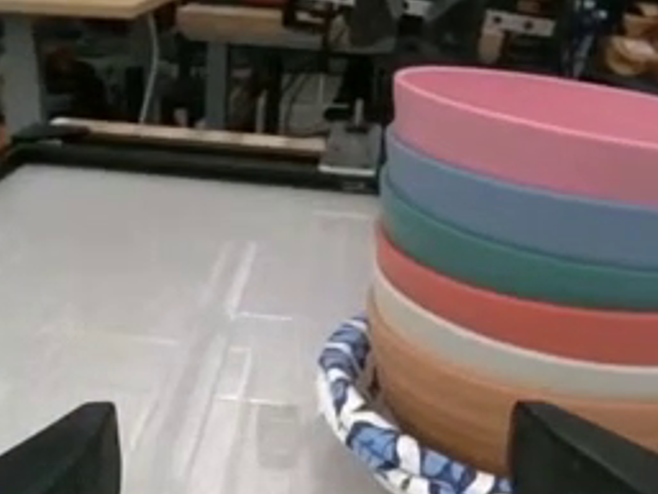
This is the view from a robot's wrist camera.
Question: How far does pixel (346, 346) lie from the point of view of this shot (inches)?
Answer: 14.7 inches

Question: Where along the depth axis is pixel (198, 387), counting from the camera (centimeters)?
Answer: 44.4 centimeters

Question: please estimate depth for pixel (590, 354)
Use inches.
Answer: 11.0 inches

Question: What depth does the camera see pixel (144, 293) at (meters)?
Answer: 0.551 meters

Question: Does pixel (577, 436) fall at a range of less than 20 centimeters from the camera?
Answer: Yes

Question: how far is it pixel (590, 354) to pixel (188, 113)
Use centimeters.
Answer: 248.7 centimeters

